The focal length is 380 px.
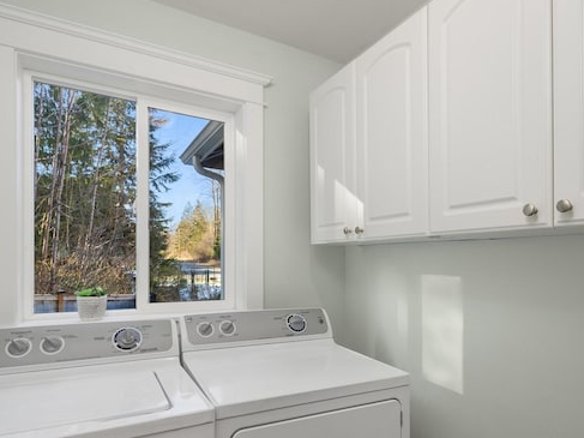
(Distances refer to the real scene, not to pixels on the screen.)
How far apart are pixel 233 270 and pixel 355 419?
3.69ft

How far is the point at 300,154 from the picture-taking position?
2231 mm

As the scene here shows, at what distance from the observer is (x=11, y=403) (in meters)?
1.12

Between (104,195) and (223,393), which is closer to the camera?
(223,393)

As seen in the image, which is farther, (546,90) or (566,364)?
(566,364)

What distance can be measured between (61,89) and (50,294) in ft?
3.07

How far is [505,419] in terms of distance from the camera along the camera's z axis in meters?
1.38

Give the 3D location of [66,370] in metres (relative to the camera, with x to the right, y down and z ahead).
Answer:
(-0.81, 0.54, 1.39)

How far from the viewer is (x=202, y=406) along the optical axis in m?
1.06

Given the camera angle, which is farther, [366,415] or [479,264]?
[479,264]

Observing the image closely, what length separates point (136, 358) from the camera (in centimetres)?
150

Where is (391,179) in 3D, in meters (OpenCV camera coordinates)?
(0.40, -0.16, 1.51)

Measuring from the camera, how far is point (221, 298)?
6.92ft

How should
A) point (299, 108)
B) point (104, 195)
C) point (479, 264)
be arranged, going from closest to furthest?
point (479, 264) → point (104, 195) → point (299, 108)

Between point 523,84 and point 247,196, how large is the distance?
136 cm

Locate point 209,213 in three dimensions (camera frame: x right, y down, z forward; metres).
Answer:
(-0.45, -0.03, 2.13)

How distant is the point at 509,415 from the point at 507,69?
47.8 inches

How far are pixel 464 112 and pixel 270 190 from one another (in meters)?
1.15

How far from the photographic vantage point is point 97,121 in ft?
6.21

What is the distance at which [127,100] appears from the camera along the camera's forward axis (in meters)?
1.96

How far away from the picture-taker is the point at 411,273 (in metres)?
1.83

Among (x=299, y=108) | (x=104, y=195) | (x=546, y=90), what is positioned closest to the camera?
(x=546, y=90)

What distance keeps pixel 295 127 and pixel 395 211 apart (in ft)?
3.17
